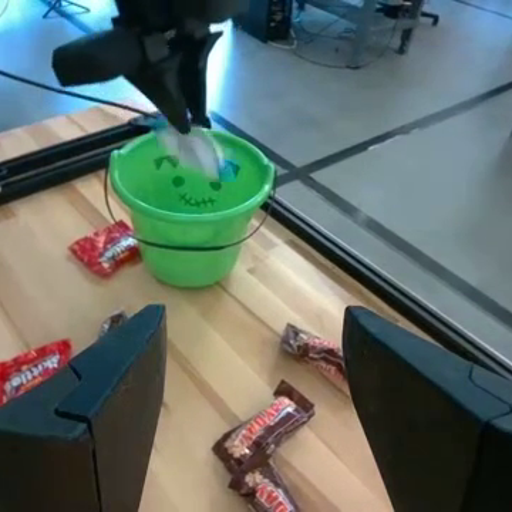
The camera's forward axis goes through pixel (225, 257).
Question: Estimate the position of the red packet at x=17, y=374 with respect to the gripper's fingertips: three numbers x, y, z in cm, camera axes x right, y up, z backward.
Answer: (-20.1, -9.4, -31.9)

